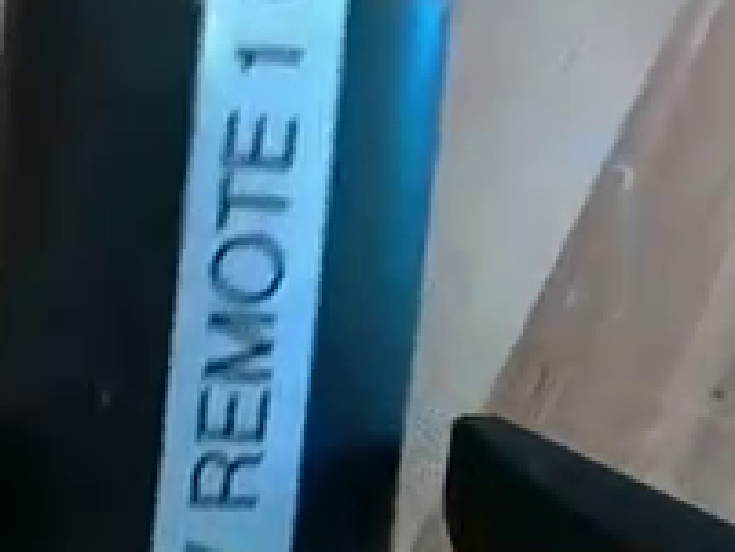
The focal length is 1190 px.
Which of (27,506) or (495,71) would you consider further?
(495,71)

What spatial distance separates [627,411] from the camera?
12.9cm

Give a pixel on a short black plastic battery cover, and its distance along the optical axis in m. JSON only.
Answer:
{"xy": [199, 319], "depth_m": 0.093}

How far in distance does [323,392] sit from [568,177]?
0.04 m

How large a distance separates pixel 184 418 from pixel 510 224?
0.04 m

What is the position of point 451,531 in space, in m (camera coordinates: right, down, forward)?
(0.007, 0.023, 0.112)

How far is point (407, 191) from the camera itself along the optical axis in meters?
0.10

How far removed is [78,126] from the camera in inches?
3.58

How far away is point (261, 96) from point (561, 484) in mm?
37

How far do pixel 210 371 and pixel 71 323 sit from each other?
12 millimetres

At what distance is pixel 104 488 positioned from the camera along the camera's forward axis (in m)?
0.09

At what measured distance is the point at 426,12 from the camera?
10.1cm

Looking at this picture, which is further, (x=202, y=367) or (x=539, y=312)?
(x=539, y=312)

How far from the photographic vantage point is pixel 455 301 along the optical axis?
0.12 metres

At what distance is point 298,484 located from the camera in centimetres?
9.8

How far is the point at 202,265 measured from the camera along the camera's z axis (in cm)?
9.3

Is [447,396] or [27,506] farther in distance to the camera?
[447,396]

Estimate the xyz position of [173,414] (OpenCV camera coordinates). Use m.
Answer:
(-0.015, 0.011, 0.093)
